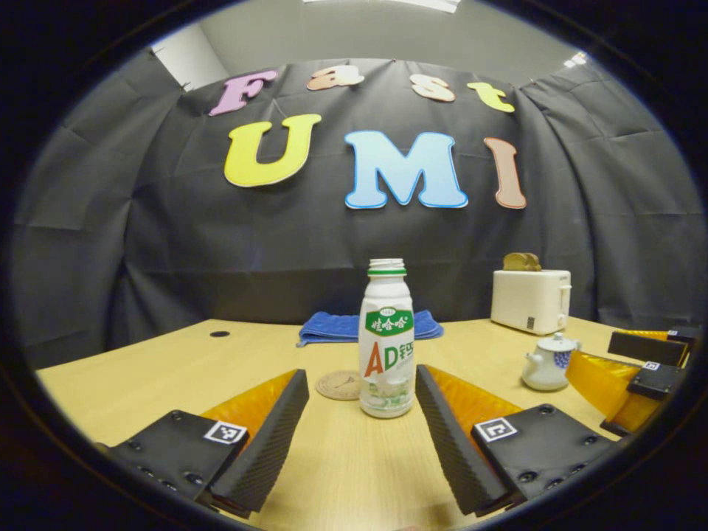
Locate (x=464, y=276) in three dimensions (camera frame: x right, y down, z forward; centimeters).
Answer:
(34.7, 3.7, 67.8)

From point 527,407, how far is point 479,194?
2.340ft

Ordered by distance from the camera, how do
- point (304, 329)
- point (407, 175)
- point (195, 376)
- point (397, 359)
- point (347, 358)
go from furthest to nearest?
point (407, 175) > point (304, 329) > point (347, 358) > point (195, 376) > point (397, 359)

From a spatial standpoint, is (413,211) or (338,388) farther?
(413,211)

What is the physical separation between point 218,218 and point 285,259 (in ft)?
0.993

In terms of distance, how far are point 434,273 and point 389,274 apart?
1.586ft

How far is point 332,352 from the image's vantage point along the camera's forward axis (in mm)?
476

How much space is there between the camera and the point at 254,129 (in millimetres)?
690

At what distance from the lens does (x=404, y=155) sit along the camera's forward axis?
0.667 m

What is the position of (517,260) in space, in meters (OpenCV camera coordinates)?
(0.456, -0.018, 0.544)

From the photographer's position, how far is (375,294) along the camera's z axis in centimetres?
24.1

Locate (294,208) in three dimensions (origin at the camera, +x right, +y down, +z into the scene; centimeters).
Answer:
(-18.1, -19.8, 68.3)

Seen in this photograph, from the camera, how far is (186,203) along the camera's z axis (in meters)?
0.697

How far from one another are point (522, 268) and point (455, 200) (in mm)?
310

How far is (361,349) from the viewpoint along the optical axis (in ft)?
0.820

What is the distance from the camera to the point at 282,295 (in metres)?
0.692

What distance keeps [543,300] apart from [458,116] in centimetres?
80.2

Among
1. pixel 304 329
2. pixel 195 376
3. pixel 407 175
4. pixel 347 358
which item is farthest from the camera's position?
pixel 407 175

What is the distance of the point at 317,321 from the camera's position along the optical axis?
616mm

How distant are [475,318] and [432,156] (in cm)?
61.4

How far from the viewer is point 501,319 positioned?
573mm

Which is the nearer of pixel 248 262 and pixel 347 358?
pixel 347 358

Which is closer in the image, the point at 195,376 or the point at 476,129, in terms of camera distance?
the point at 195,376
